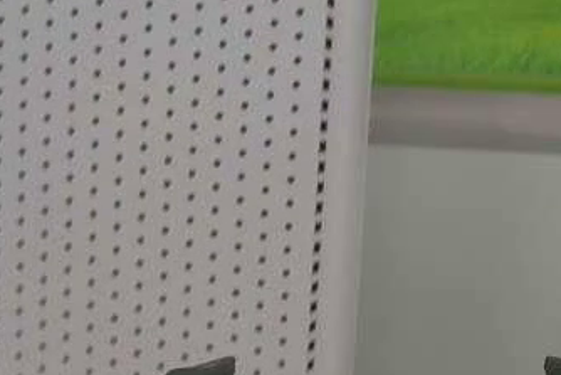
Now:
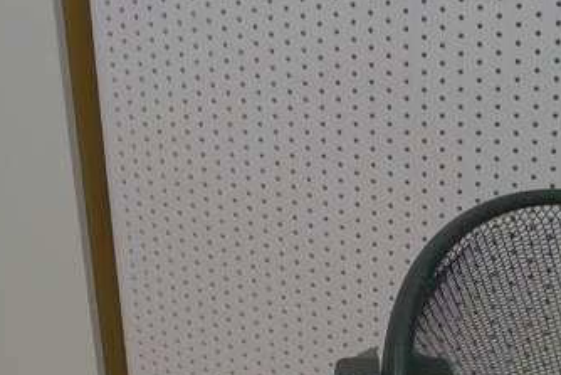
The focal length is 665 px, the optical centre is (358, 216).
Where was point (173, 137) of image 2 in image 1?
out of view
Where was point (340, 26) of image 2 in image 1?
out of view
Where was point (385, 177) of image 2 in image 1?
[37, 332]
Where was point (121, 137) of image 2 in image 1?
out of view
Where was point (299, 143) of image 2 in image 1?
out of view
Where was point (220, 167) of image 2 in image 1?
out of view
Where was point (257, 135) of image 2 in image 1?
out of view
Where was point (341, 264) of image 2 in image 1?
out of view
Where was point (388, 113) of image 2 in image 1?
[44, 245]
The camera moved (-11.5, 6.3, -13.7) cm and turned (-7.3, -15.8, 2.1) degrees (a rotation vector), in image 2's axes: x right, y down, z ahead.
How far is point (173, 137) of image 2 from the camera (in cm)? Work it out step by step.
Same point in image 1: out of view, so can't triangulate
Depth by eye: about 71.9 cm
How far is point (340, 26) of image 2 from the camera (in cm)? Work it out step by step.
Same point in image 1: out of view, so can't triangulate
Depth by eye: about 63.6 cm
